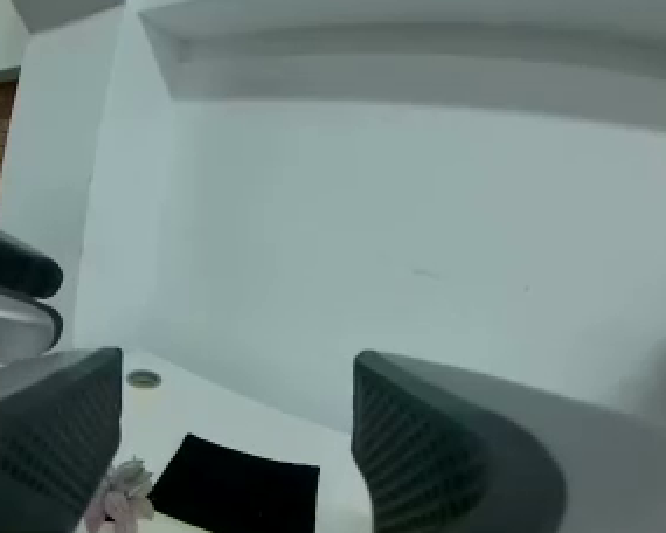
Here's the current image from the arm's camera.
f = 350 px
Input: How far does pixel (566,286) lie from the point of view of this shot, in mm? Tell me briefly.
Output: About 597 mm.
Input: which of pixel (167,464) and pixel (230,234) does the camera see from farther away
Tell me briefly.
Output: Looks like pixel (230,234).
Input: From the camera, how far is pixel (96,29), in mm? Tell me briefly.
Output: Approximately 521 mm.
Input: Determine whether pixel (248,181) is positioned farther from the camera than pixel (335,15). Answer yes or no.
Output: yes
